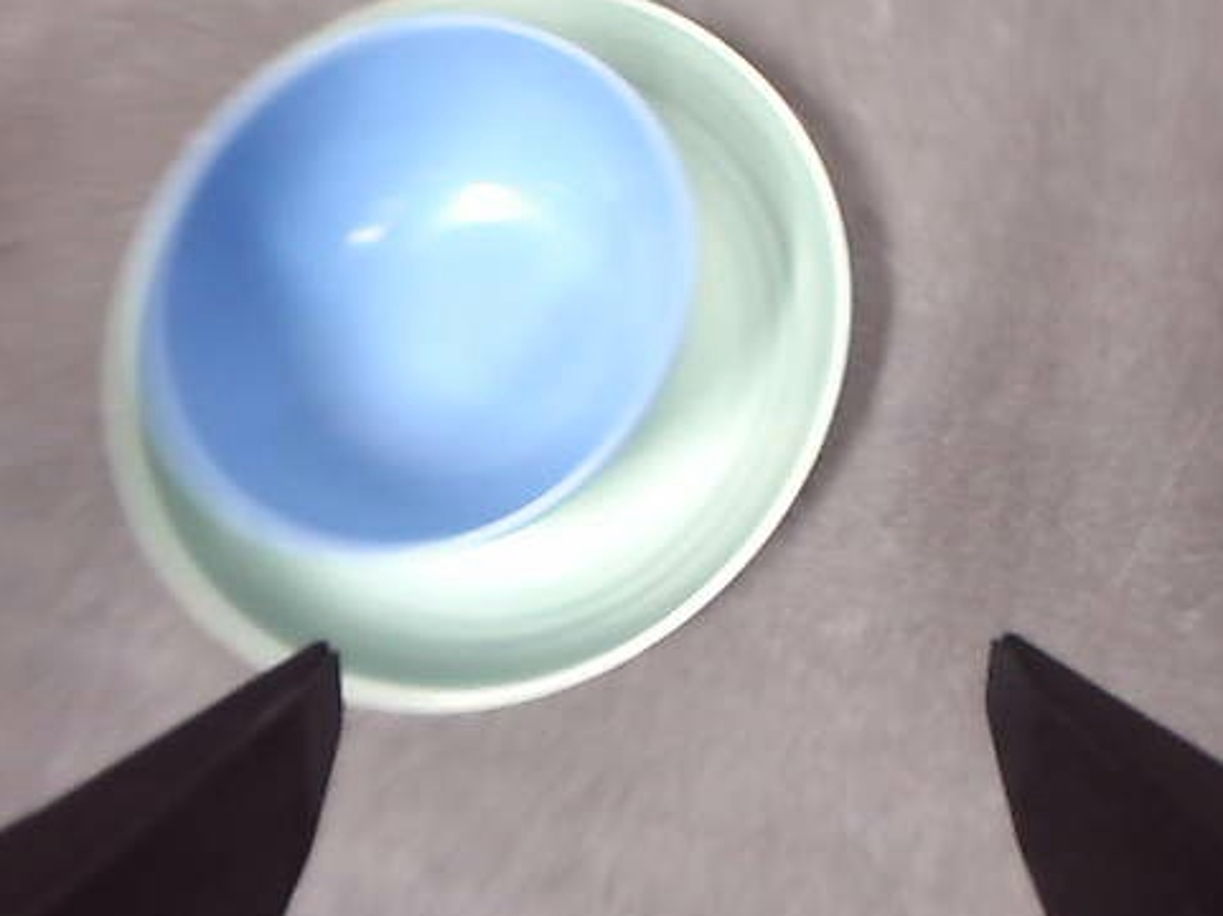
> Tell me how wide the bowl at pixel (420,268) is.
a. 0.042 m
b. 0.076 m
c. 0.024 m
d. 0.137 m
d.
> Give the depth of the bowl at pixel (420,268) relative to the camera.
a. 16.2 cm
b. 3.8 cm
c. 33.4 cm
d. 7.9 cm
c.
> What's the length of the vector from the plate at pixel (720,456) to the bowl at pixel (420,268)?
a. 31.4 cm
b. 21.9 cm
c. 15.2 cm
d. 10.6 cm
d.
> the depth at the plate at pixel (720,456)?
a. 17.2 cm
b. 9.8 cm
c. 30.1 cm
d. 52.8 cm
c.
